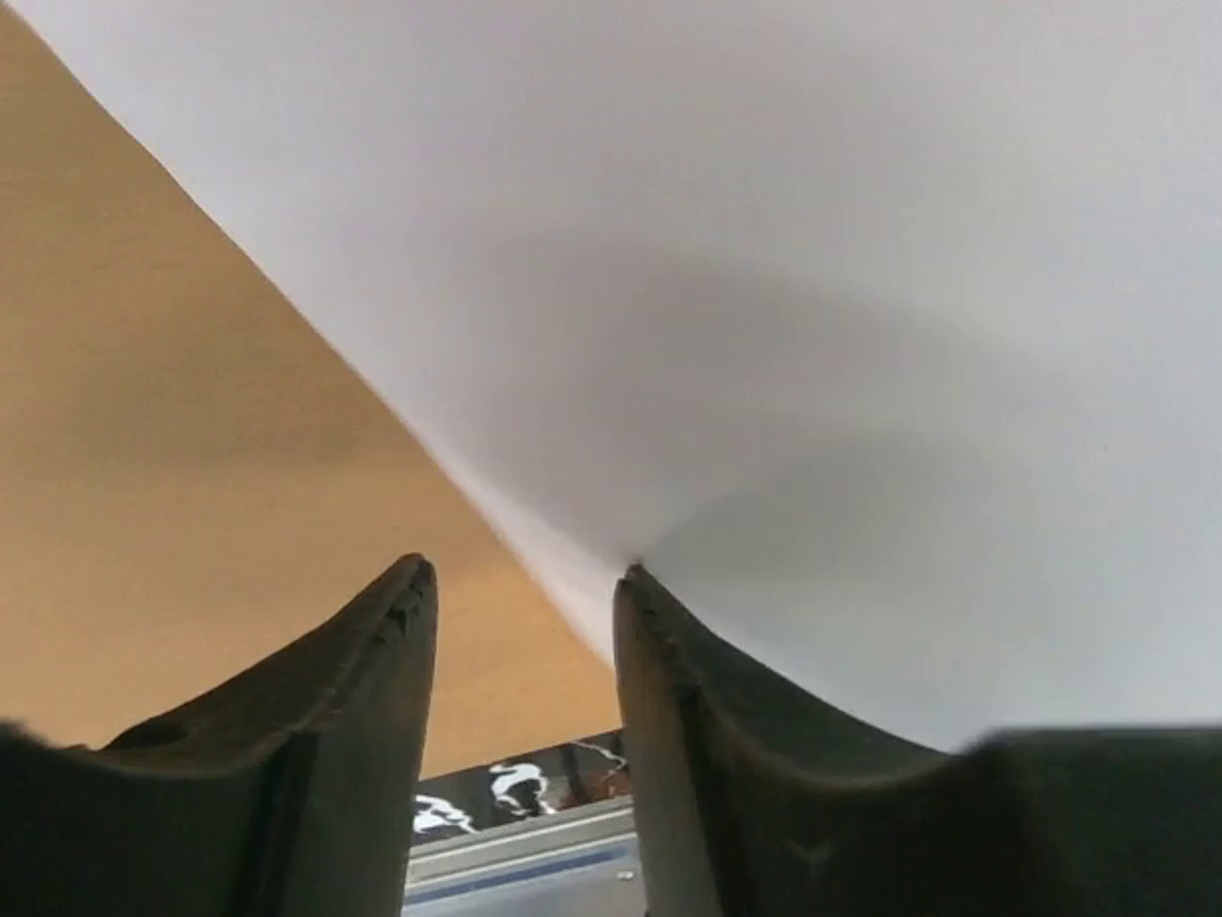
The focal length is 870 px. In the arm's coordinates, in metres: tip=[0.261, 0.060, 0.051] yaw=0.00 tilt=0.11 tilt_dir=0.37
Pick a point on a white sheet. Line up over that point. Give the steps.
White sheet: at (852, 292)
Where the gripper would land: (509, 475)
Offset right in the image ≈ 0.052 m
Offset up in the image ≈ 0.044 m
Image right, in the arm's axes = (cos(yaw), sin(yaw)) = (cos(0.00), sin(0.00)) = (1.000, 0.000)
Image up, in the arm's axes = (-sin(yaw), cos(yaw)) = (0.000, 1.000)
Move = offset right × image right + offset up × image up = 0.052 × (1.000, 0.000) + 0.044 × (0.000, 1.000) = (0.052, 0.044) m
Target = tip + move = (0.261, 0.060) + (0.052, 0.044) = (0.313, 0.104) m
Distance to move = √(0.052² + 0.044²) = 0.068 m
Lined up before the move (within 0.02 m)? 0.068 ≥ 0.02, so no
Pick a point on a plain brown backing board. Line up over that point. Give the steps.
Plain brown backing board: at (66, 481)
Where the gripper would land: (509, 475)
Offset right in the image ≈ -0.085 m
Offset up in the image ≈ -0.001 m
Image right, in the arm's axes = (cos(yaw), sin(yaw)) = (cos(0.00), sin(0.00)) = (1.000, 0.000)
Image up, in the arm's axes = (-sin(yaw), cos(yaw)) = (0.000, 1.000)
Move = offset right × image right + offset up × image up = -0.085 × (1.000, 0.000) + (-0.001) × (0.000, 1.000) = (-0.085, -0.001) m
Target = tip + move = (0.261, 0.060) + (-0.085, -0.001) = (0.176, 0.059) m
Distance to move = √((-0.085)² + (-0.001)²) = 0.085 m
Lined up before the move (within 0.02 m)? 0.085 ≥ 0.02, so no
